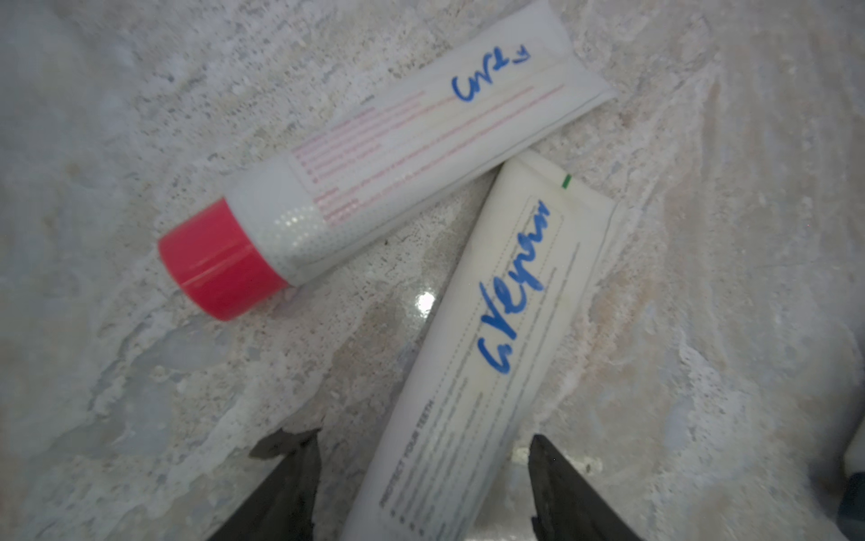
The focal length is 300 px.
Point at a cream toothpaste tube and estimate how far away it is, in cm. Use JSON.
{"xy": [486, 337], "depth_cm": 9.7}
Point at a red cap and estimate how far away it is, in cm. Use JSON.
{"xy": [223, 260], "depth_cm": 7.8}
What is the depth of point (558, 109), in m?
0.108
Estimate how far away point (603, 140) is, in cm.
12.2
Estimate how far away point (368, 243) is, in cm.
9.6
